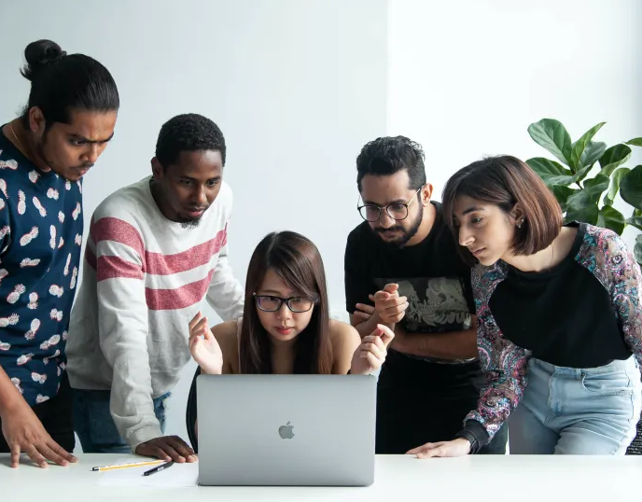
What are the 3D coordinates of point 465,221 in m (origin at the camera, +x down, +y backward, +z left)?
(-0.07, -1.99, -0.36)

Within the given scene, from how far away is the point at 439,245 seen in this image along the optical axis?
2263 millimetres

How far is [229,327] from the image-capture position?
6.94ft

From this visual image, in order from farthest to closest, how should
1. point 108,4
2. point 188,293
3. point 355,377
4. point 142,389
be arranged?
1. point 108,4
2. point 188,293
3. point 142,389
4. point 355,377

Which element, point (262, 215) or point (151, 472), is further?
point (262, 215)

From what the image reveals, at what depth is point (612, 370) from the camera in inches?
78.5

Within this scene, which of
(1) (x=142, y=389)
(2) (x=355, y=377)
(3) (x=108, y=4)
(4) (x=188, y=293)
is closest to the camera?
(2) (x=355, y=377)

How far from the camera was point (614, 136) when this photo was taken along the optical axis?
3.76m

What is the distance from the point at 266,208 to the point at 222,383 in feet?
5.80

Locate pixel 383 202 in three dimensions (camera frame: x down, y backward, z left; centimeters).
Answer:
(-14, -221, -17)

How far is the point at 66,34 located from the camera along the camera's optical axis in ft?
10.3

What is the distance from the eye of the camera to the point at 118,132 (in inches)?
125

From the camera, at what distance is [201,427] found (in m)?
1.53

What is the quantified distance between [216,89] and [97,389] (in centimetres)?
147

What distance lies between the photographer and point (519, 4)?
3695mm

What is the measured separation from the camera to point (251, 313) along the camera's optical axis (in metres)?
2.03

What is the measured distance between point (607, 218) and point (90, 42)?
208cm

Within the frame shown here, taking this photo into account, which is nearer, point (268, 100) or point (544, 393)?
point (544, 393)

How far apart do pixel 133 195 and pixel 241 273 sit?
1095mm

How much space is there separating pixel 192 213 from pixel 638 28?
2.59 metres

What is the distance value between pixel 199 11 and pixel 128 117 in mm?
513

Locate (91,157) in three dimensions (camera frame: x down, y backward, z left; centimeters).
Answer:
(-22, -186, 54)

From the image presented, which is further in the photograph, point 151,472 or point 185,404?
point 185,404
